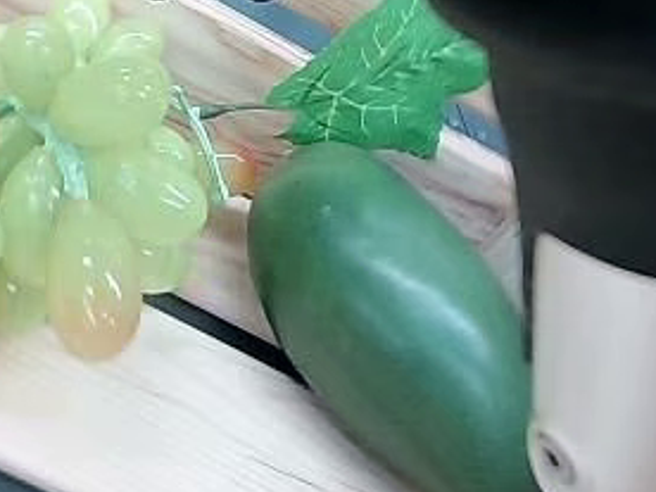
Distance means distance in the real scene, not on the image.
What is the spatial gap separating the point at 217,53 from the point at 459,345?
12.7 centimetres

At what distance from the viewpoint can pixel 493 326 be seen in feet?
0.71

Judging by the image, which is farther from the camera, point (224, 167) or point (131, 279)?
point (224, 167)

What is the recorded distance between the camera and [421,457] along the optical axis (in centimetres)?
21.3

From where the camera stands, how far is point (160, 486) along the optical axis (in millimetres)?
189

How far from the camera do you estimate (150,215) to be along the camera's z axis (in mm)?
171

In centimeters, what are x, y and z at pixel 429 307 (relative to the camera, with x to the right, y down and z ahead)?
(2.7, 1.7, 21.1)

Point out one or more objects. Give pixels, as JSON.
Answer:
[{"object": "green avocado-like fruit", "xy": [400, 331]}]

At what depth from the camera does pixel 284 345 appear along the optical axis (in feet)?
0.75

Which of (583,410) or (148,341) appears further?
(148,341)

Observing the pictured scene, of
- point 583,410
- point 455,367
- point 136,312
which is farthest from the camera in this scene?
point 455,367

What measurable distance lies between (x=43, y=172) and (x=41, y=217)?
0.01 metres

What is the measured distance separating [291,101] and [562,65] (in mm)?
188

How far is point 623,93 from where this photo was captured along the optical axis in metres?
0.06

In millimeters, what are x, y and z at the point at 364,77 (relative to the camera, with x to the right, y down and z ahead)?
(11, -54, 234)

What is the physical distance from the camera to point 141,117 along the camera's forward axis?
175 millimetres

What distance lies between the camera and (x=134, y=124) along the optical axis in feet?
0.57

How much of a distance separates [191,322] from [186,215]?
6.5 centimetres
